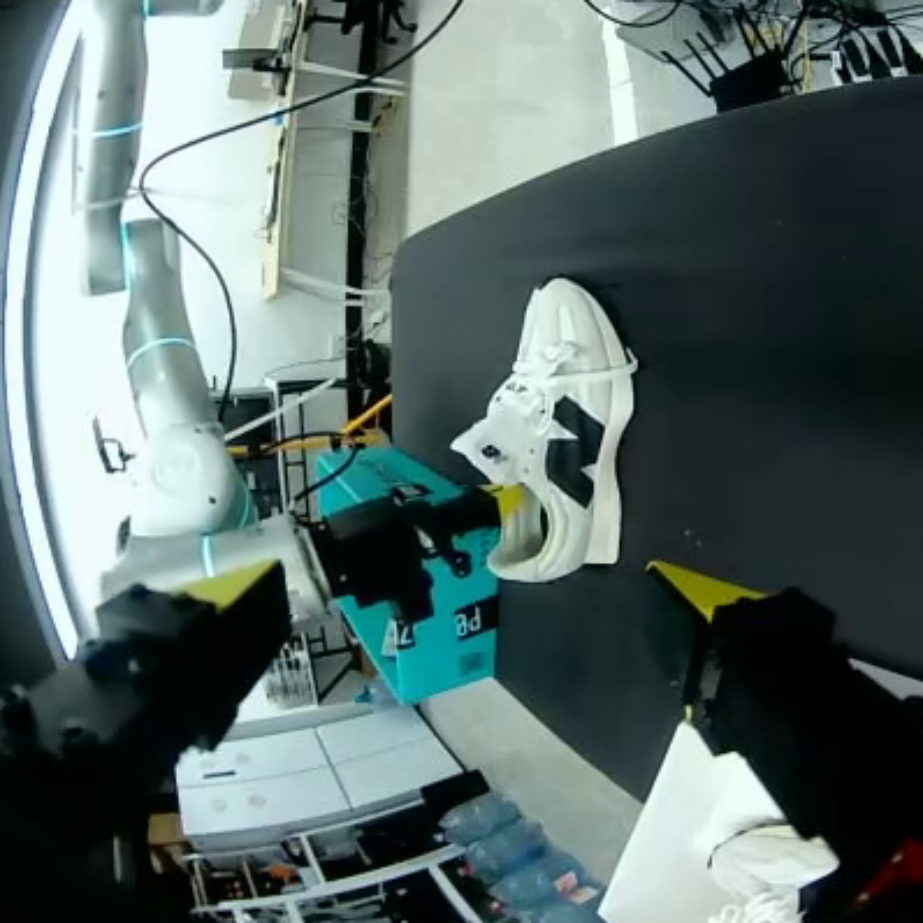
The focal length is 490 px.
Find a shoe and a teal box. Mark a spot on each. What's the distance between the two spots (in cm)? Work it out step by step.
Shoe: pixel (548, 434), depth ~ 41.9 cm
Teal box: pixel (444, 652), depth ~ 61.7 cm
Offset across the image ~ 33.8 cm
Depth offset = 61.7 - 41.9 = 19.8 cm
Total distance = sqrt(offset across the image**2 + depth offset**2) = sqrt(33.8**2 + 19.8**2) = 39.2 cm
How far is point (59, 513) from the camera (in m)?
2.440
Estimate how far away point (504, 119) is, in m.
1.830
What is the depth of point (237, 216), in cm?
289.2
